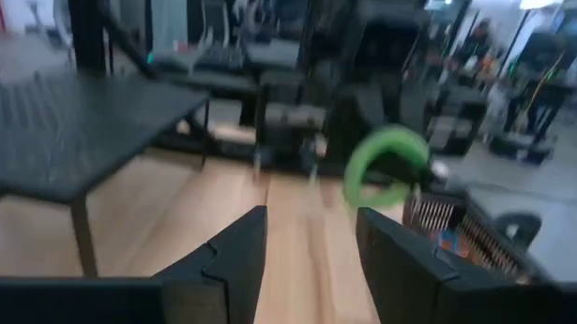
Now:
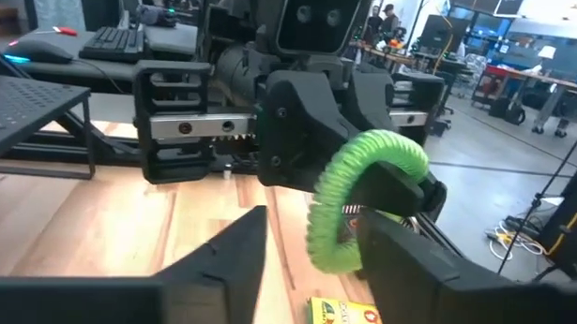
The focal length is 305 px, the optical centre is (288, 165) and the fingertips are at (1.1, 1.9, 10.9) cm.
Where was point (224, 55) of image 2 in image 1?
[320, 69]
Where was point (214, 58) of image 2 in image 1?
[311, 71]
